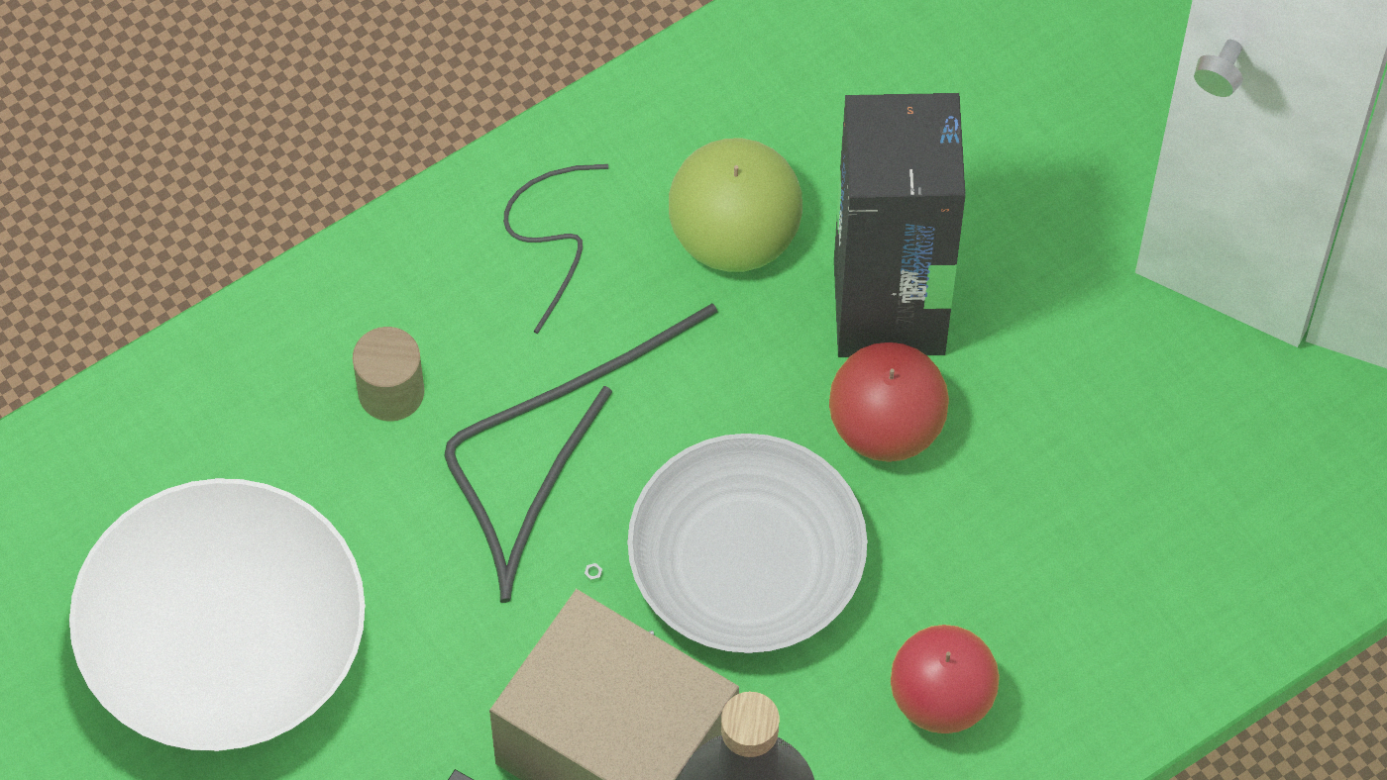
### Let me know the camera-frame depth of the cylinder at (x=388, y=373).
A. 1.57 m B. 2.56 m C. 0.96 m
B. 2.56 m

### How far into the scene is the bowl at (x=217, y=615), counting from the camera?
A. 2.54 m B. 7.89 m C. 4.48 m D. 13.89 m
A. 2.54 m

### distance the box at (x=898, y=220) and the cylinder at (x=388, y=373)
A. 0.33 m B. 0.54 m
A. 0.33 m

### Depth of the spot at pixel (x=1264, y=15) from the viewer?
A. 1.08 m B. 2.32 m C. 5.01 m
B. 2.32 m

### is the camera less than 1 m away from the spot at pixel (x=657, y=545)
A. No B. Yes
A. No

